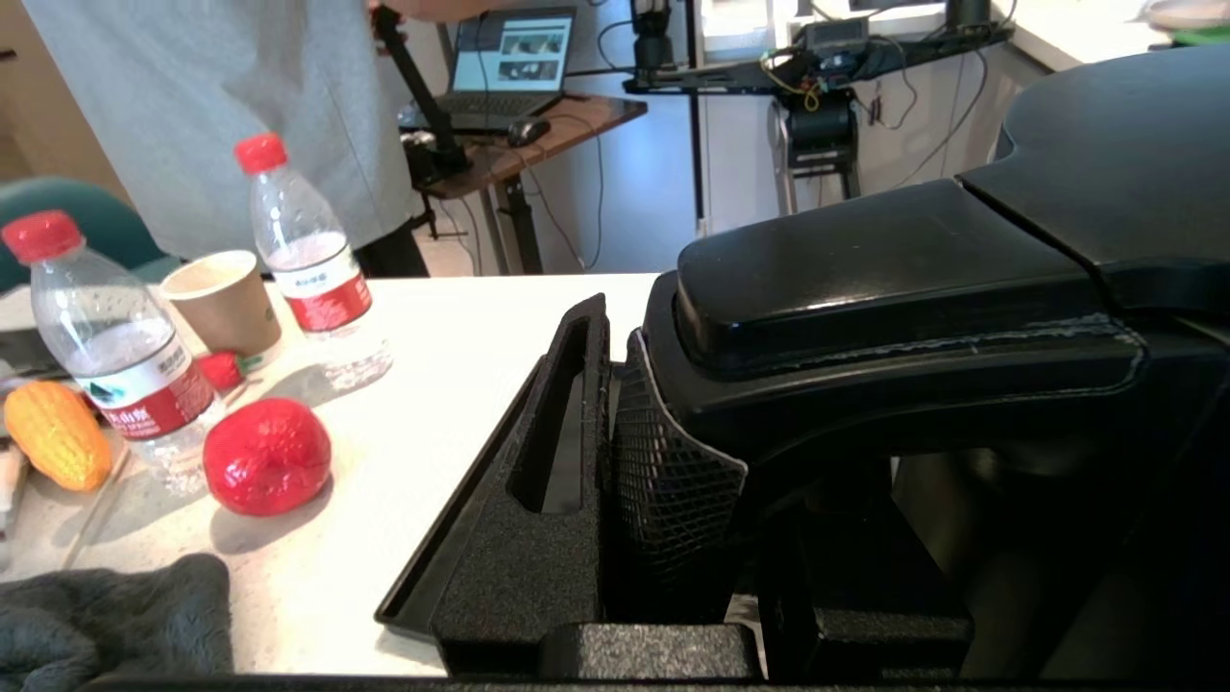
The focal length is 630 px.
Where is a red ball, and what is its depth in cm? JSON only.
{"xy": [266, 445], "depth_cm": 40.1}
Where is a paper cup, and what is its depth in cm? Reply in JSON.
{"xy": [215, 294], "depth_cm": 53.2}
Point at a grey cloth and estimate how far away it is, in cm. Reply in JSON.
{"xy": [91, 621], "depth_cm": 37.5}
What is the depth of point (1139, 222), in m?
0.069
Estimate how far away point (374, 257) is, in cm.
88.4
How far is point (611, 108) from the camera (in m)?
1.339
